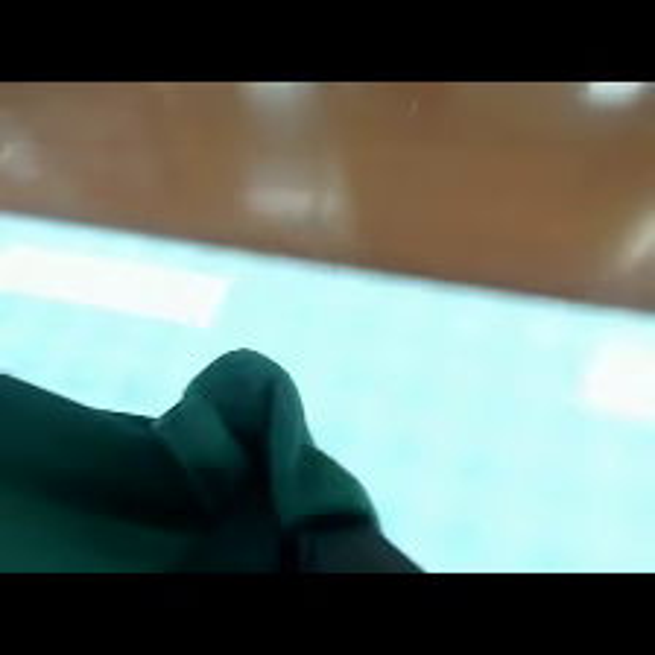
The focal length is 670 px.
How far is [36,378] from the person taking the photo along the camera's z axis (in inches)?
29.97

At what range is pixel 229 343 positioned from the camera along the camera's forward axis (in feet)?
2.508

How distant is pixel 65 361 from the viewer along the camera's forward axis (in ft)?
2.532

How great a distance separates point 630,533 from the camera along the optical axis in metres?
0.610

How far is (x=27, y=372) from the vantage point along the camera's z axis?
767 mm

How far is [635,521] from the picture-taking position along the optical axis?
0.614 m

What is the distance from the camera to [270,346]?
29.87 inches
